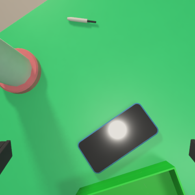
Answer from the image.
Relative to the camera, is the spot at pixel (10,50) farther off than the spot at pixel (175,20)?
No
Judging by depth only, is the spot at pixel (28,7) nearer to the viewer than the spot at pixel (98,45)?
No
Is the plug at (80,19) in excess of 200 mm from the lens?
Yes
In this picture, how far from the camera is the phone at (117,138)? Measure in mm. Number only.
395
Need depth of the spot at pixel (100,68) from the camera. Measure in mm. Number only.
424
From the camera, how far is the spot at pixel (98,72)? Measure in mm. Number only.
423
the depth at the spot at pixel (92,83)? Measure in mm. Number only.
421
